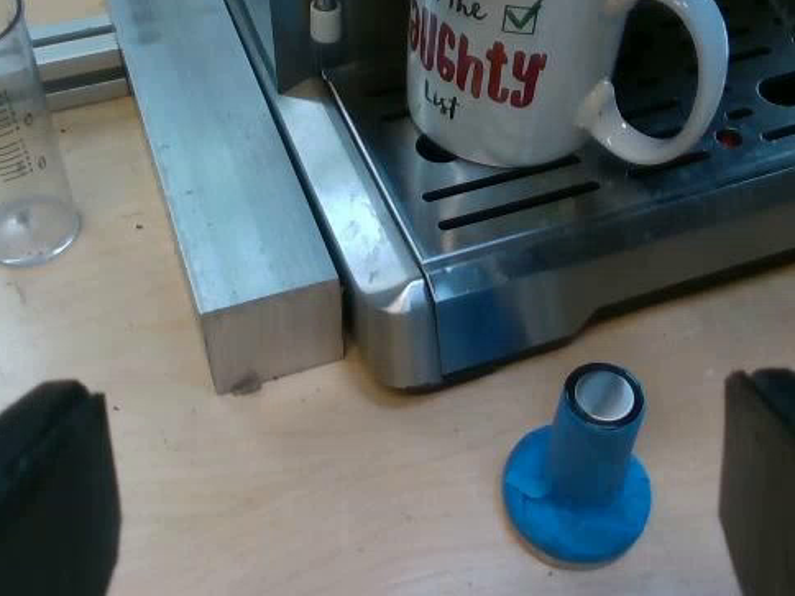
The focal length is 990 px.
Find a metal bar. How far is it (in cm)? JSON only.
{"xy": [265, 288], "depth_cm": 35.0}
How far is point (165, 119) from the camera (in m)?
0.408
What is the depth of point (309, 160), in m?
0.391
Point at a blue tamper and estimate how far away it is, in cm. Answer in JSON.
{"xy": [575, 488], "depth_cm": 32.2}
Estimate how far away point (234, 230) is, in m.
0.368
